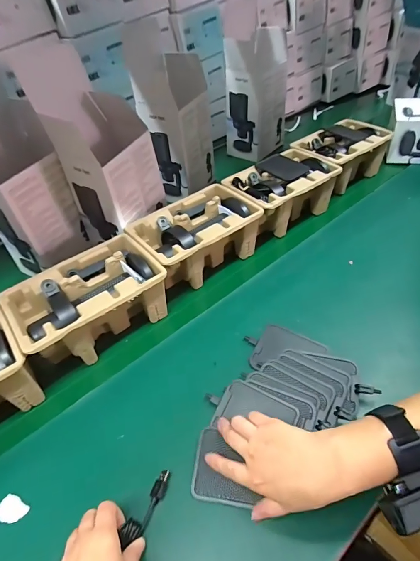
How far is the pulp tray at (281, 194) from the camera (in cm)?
74.0
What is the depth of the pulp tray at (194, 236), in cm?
65.0
